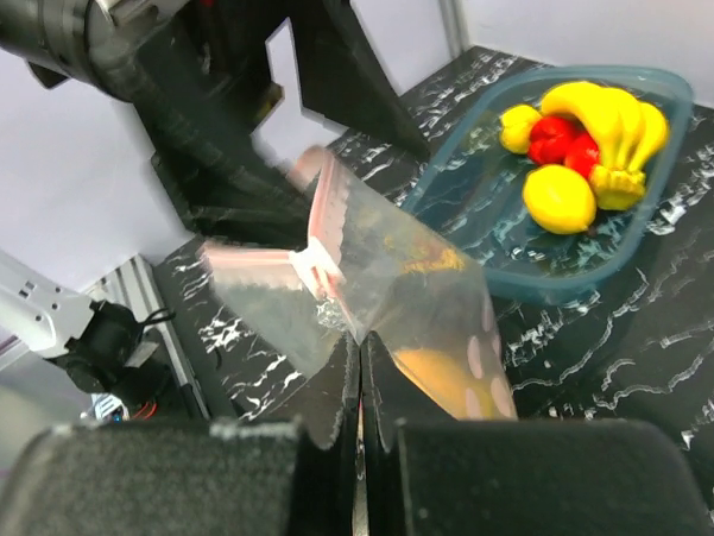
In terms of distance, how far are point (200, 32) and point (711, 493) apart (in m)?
0.447

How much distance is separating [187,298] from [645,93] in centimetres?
67.6

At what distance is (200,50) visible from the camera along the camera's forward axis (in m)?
0.182

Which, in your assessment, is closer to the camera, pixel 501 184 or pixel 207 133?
pixel 207 133

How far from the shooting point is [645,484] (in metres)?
0.030

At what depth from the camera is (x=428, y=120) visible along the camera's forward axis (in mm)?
786

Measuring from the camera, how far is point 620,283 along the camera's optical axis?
474 mm

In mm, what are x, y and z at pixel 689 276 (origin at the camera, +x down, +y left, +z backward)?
(8, -332, -453)

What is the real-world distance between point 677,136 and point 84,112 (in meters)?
0.763

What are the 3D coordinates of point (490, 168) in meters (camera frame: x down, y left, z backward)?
(-0.141, -0.188, -0.657)

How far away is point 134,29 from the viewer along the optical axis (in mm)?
141

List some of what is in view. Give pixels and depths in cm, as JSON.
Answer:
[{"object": "banana", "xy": [606, 120], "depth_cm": 48.8}, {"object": "teal bowl", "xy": [550, 284], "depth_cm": 40.5}, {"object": "red fruit", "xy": [557, 138], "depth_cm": 56.2}]

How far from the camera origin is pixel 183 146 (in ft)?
0.548

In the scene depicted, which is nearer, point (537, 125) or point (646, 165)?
point (646, 165)

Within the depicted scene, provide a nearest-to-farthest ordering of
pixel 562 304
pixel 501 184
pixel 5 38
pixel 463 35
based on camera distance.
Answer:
1. pixel 5 38
2. pixel 562 304
3. pixel 501 184
4. pixel 463 35

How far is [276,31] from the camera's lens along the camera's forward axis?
8.15 inches

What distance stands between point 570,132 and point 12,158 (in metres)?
0.758

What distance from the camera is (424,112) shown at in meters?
0.805
